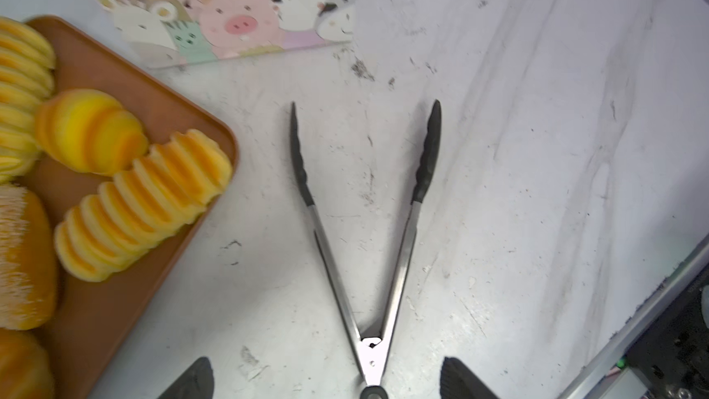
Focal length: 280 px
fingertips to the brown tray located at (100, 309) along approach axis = 12.5 cm.
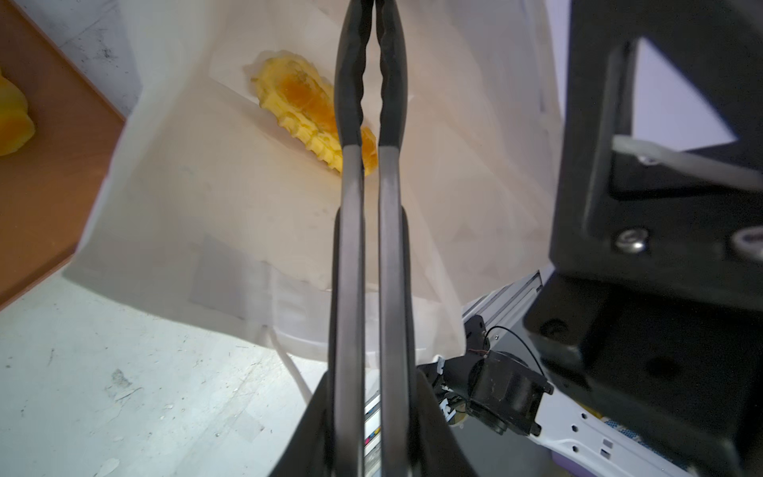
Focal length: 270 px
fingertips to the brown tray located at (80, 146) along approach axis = 17.8 cm.
